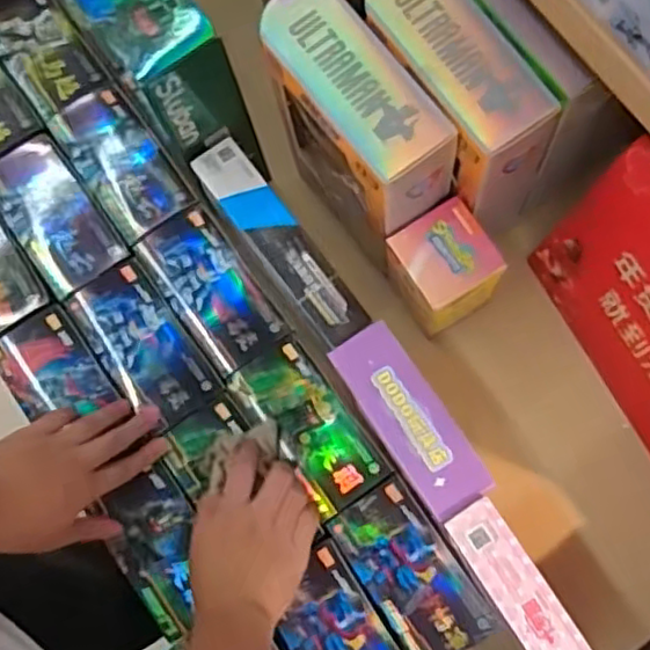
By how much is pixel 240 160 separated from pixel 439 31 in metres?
0.188

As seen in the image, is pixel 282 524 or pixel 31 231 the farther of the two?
pixel 31 231

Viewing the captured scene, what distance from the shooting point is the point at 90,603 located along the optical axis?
891 millimetres

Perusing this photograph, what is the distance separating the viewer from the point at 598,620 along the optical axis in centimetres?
61.5

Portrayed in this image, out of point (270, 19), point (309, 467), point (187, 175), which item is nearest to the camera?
point (270, 19)

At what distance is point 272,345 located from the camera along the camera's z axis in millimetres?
654

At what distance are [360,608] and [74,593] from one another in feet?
1.467

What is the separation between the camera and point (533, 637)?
484mm

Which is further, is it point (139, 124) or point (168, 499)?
point (139, 124)

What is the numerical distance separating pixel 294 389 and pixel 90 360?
0.181 m

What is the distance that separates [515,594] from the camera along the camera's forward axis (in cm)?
49.5

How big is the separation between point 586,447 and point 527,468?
0.057 metres

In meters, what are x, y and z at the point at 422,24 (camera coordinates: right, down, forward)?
(0.070, -0.211, 0.530)

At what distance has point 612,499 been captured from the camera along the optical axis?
0.641m

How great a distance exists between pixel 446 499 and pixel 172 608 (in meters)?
0.245

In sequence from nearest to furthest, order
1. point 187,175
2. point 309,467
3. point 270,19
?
point 270,19 < point 309,467 < point 187,175

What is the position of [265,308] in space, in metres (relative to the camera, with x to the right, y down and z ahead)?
(-0.051, -0.013, 0.666)

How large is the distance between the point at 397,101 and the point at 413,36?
0.052 m

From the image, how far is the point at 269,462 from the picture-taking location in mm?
609

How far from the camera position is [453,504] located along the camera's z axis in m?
0.524

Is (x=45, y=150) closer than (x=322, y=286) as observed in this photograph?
No

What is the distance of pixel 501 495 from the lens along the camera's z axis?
2.166 feet

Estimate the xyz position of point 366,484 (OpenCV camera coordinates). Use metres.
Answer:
(0.036, 0.135, 0.617)
